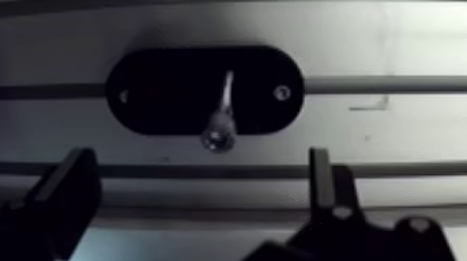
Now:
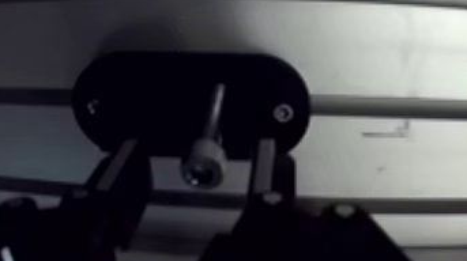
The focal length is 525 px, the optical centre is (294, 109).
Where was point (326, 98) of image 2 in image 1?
[317, 80]
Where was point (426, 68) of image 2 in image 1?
[400, 51]
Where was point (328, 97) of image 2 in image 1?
[319, 78]
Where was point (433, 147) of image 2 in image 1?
[411, 118]
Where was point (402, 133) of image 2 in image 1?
[383, 107]
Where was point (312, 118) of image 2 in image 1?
[306, 97]
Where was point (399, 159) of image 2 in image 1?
[382, 129]
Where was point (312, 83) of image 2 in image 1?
[305, 68]
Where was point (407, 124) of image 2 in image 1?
[387, 98]
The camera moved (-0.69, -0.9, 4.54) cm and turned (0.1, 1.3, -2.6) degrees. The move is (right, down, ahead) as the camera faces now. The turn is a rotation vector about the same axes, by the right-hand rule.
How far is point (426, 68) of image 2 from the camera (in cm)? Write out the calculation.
Same point in image 1: (400, 51)
Lens distortion: small
Corrected for the turn = (400, 51) rotated by (-0.1, -1.3, 2.6) degrees = (390, 57)
Parallax in x = 390 - 426 = -36 px
Pixels from centre = 390 - 294 = 96 px
Depth = (focal length × move right - pixels from centre × move ahead) / parallax = (525 × (-0.69) - 96 × 4.54) / (-36) = (-362.25 - 435.84) / (-36) = -798.09 / (-36) = 22.2 cm
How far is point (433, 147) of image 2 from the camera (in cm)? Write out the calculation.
Same point in image 1: (411, 118)
Lens distortion: small
Corrected for the turn = (411, 118) rotated by (-0.1, -1.3, 2.6) degrees = (398, 124)
Parallax in x = 398 - 433 = -35 px
Pixels from centre = 398 - 294 = 104 px
Depth = (focal length × move right - pixels from centre × move ahead) / parallax = (525 × (-0.69) - 104 × 4.54) / (-35) = (-362.25 - 472.16) / (-35) = -834.41 / (-35) = 23.8 cm
